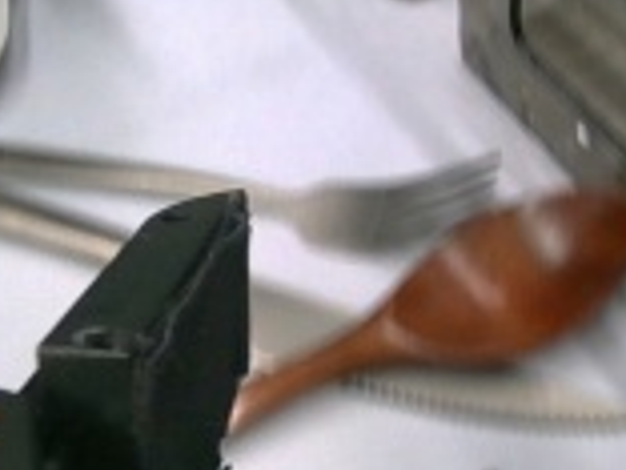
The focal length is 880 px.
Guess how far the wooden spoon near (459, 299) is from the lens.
About 8.3 in.
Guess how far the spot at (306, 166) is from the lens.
About 10.2 in.
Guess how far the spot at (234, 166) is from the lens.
About 10.4 in.
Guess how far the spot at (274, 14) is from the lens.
About 11.8 in.
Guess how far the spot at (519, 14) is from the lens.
About 8.7 in.
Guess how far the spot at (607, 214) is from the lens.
About 8.3 in.
